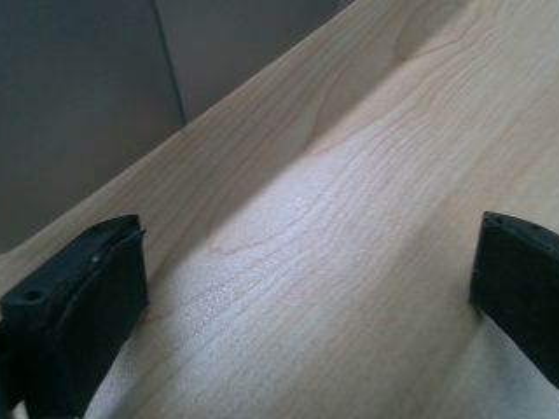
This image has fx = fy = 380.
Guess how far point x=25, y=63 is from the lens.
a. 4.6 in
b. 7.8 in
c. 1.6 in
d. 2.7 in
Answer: d. 2.7 in
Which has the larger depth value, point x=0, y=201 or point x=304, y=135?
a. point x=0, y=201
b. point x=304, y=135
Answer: b. point x=304, y=135
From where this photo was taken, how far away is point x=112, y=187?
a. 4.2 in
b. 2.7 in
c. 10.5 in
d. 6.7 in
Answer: a. 4.2 in
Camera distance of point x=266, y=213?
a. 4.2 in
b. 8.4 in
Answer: a. 4.2 in
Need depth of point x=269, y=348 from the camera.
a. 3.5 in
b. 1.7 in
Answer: a. 3.5 in
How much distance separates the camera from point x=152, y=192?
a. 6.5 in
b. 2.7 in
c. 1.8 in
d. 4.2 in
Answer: d. 4.2 in
